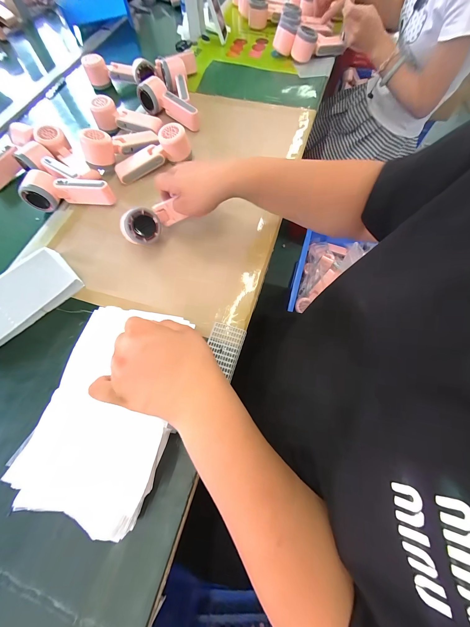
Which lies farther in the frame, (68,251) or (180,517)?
(68,251)

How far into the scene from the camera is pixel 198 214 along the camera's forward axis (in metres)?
0.370

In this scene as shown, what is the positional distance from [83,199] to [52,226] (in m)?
0.077

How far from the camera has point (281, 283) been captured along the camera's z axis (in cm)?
123.9

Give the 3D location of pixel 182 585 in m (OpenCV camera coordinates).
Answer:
(-0.120, 0.614, 0.526)

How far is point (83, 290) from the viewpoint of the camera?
0.401 metres

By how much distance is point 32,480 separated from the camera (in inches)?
9.71

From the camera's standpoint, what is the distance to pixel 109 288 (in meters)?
0.403

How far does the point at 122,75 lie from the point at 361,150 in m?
0.786

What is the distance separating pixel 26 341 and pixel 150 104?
59.9 cm

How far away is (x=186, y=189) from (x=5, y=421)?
421 millimetres

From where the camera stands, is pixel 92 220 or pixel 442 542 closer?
pixel 442 542

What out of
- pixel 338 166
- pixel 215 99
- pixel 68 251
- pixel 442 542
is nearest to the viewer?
pixel 442 542

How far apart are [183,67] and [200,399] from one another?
0.811 m

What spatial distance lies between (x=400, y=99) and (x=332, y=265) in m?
0.535

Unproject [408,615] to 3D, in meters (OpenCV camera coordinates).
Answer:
(0.110, 0.190, 0.147)

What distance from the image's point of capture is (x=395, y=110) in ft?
2.403

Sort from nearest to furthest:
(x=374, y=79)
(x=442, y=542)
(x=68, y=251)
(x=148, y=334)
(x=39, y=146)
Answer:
(x=442, y=542), (x=148, y=334), (x=68, y=251), (x=39, y=146), (x=374, y=79)

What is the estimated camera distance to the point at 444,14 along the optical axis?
1.690ft

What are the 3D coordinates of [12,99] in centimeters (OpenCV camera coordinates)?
(-86.9, -83.6, 91.1)

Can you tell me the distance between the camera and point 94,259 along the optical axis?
16.92 inches

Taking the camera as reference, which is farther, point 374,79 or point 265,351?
point 374,79

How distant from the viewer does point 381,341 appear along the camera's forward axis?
0.744 ft
